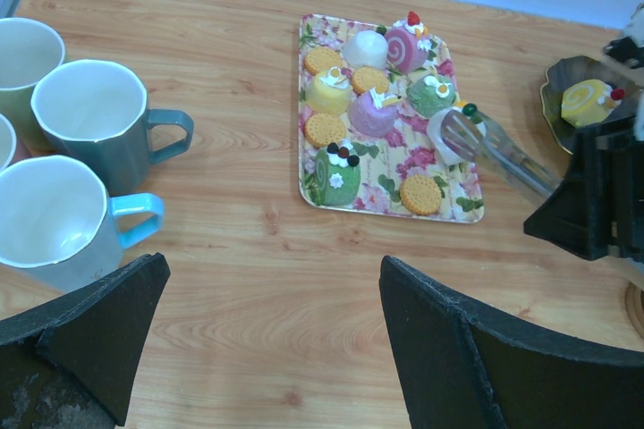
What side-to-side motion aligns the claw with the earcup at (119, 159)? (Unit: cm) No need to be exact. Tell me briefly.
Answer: I don't see the earcup anywhere in the frame.
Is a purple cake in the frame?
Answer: Yes.
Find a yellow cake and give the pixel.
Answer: (329, 89)
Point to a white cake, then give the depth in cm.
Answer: (366, 48), 49 cm
